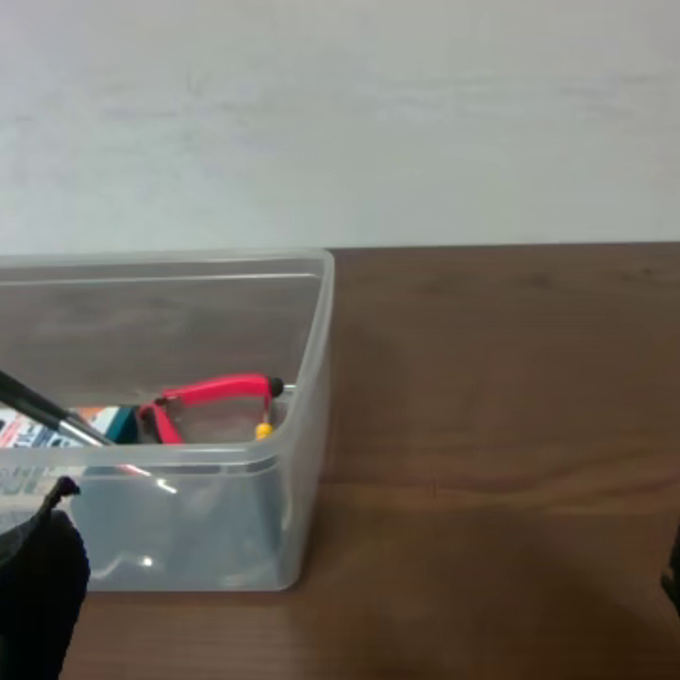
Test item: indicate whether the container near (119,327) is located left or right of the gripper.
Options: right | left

left

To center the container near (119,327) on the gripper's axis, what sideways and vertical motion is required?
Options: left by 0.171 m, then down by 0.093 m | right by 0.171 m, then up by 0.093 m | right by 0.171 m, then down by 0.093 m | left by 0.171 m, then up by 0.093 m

left by 0.171 m, then down by 0.093 m

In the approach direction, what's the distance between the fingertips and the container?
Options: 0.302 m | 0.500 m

0.302 m

